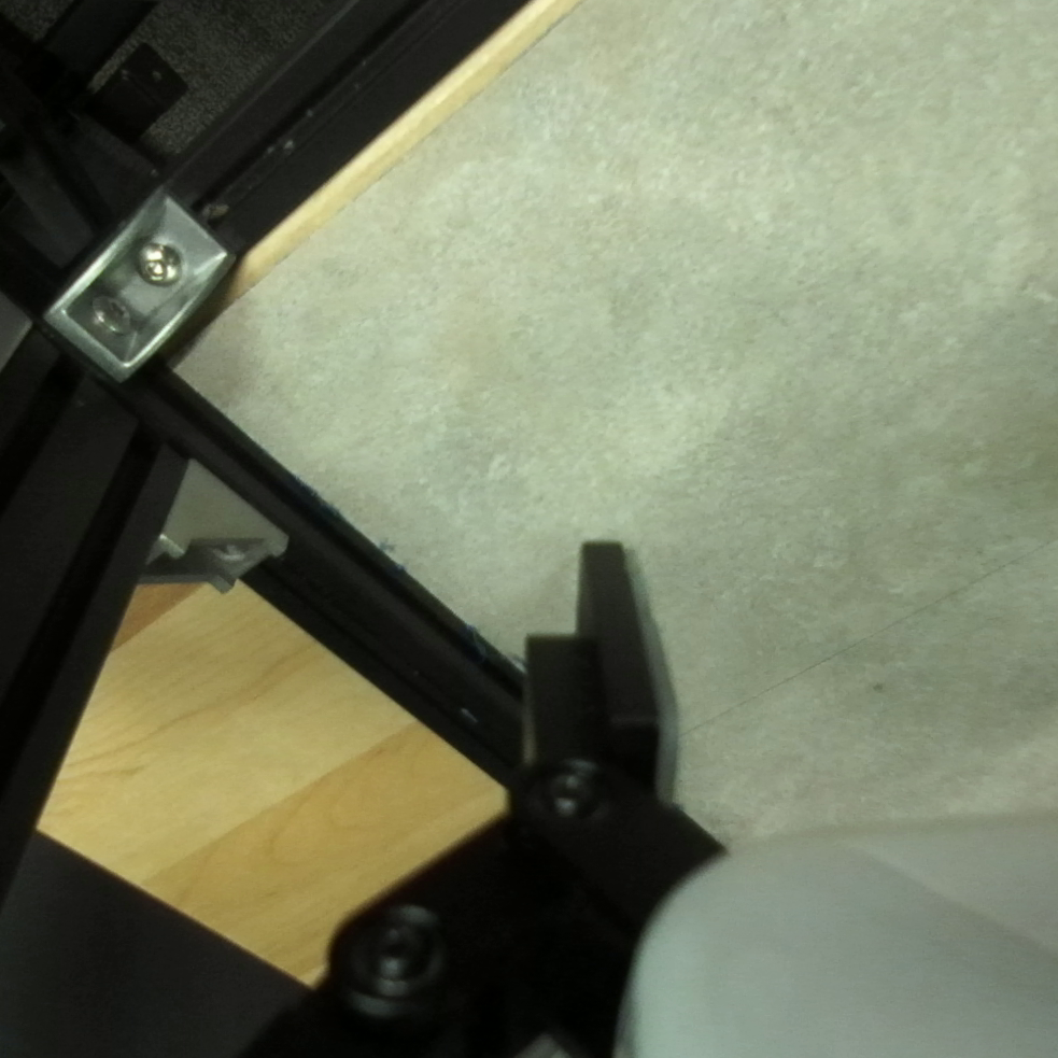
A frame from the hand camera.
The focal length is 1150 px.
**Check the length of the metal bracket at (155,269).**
0.034 meters.

